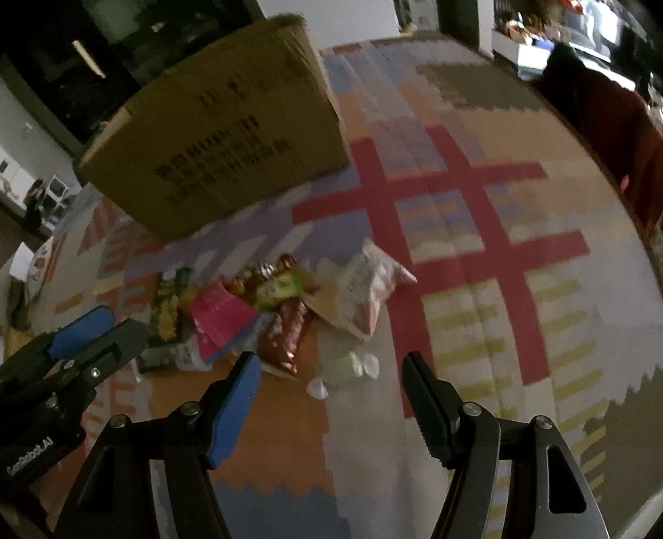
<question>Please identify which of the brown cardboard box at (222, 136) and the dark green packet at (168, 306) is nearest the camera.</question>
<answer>the brown cardboard box</answer>
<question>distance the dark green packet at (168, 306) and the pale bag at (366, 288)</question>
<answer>7.6 inches</answer>
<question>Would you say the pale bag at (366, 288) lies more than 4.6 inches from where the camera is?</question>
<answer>yes</answer>
